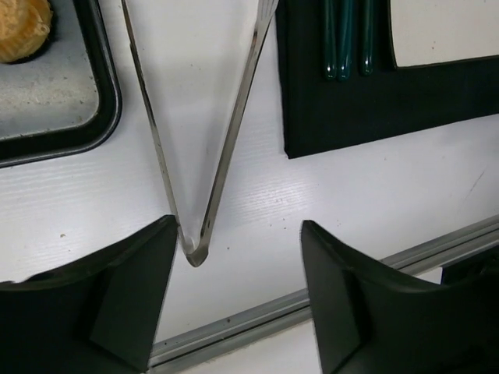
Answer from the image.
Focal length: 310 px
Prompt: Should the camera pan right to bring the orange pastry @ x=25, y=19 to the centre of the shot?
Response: no

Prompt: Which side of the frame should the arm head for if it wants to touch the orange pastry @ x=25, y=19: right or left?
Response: left

